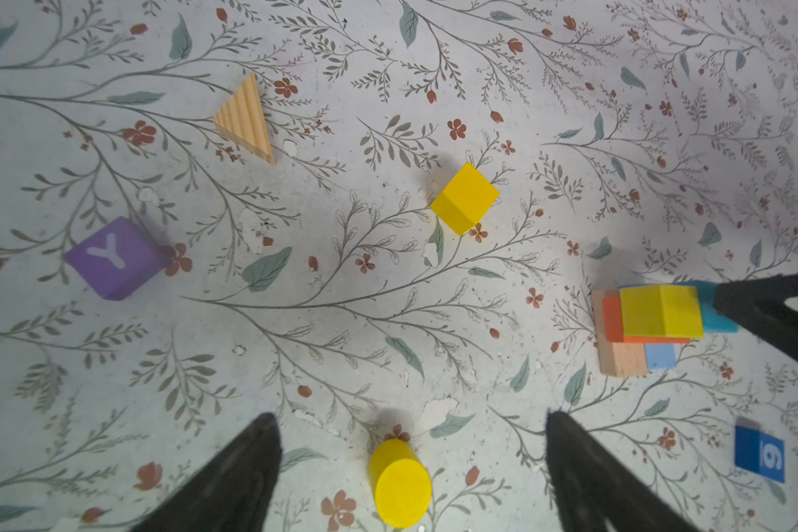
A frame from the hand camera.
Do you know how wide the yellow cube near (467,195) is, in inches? 1.5
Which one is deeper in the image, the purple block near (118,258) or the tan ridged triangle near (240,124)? tan ridged triangle
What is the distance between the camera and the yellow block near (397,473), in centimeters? 16.0
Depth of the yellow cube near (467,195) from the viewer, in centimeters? 20.3
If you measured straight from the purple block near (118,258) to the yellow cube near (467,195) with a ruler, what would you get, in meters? 0.196
